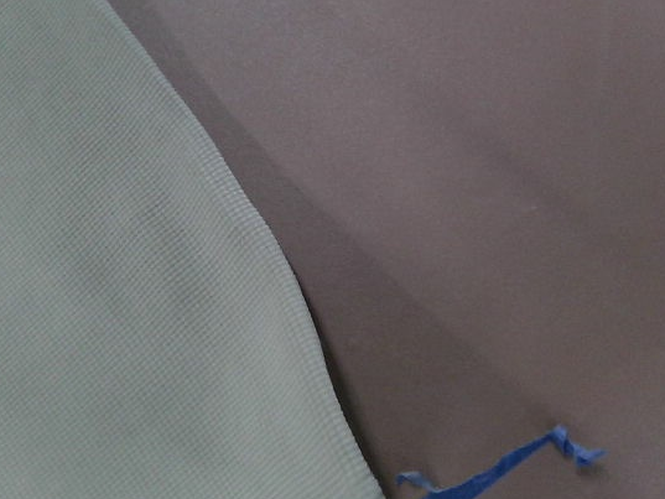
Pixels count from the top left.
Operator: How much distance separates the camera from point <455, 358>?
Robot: 19.0 cm
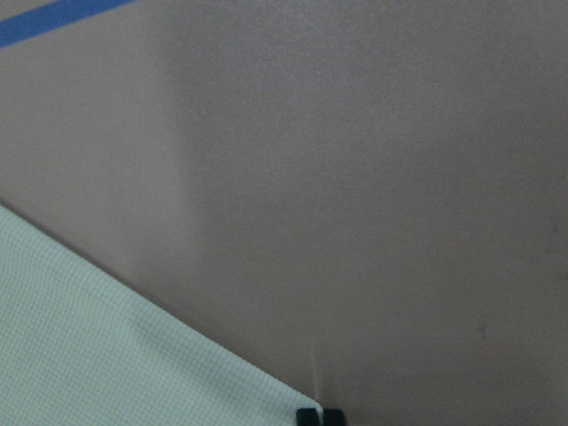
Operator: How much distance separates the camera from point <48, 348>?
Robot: 17.0 cm
